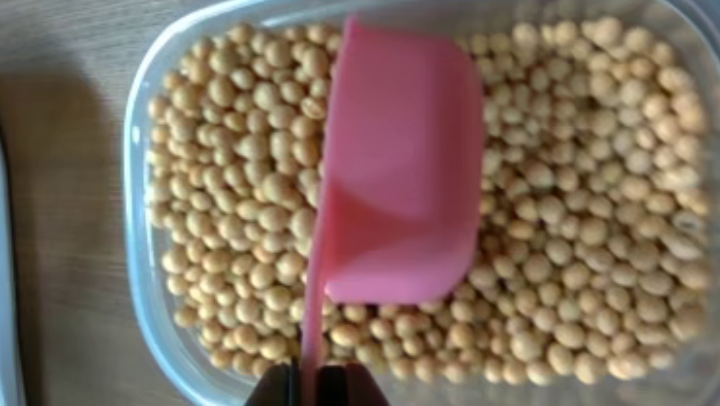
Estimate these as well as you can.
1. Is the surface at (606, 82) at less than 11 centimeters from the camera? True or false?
False.
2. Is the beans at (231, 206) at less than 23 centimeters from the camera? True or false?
True.
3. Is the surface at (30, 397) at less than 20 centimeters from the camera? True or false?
False.
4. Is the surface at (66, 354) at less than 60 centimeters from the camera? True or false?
True.
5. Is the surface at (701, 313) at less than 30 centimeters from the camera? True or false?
True.
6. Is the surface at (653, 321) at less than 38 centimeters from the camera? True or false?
True.
